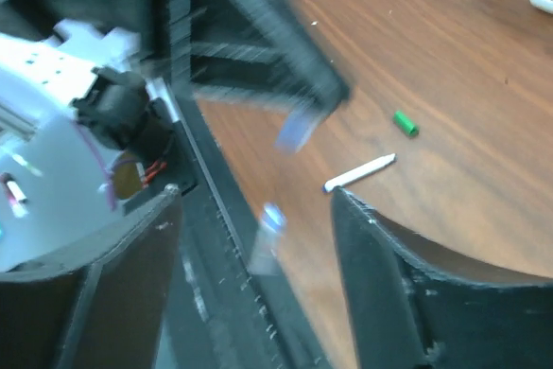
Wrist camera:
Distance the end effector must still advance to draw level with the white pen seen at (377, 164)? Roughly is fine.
Approximately 0.16 m.

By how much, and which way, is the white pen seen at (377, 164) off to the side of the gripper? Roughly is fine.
About 0.13 m to the right.

